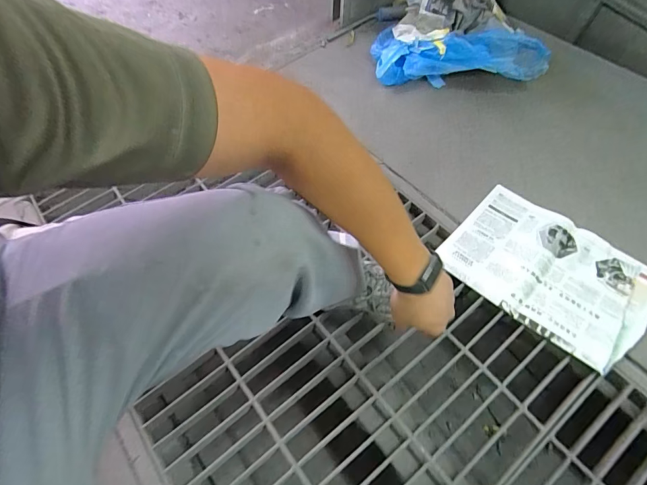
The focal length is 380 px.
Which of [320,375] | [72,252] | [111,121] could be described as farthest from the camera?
[320,375]

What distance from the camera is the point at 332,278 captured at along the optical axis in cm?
43.3

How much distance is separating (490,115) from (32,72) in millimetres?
1053

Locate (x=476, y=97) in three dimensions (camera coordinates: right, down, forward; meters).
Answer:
(0.427, -0.404, 1.040)

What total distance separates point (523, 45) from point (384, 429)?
39.51 inches

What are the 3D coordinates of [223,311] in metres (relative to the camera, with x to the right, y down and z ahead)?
(-0.085, 0.059, 0.322)

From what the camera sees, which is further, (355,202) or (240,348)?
(240,348)

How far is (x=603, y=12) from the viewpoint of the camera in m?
1.068

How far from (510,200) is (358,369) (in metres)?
0.514

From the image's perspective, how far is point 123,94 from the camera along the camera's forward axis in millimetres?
197

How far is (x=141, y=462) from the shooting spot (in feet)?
2.087

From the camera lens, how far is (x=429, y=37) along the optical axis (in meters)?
1.021

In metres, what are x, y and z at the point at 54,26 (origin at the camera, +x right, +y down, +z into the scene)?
(-0.119, -0.096, 0.172)

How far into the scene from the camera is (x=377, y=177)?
0.339 meters

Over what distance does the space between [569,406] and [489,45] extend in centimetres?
87.7

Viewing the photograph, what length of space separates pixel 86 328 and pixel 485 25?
1215 mm

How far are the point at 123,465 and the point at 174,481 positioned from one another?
9.1 centimetres

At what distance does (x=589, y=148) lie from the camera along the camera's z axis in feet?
2.982

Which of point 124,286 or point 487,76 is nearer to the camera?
point 124,286

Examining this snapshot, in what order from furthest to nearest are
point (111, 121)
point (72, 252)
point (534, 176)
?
point (534, 176), point (72, 252), point (111, 121)

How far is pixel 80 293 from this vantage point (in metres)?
0.316

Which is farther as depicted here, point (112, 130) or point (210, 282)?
point (210, 282)

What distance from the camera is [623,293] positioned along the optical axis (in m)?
0.706
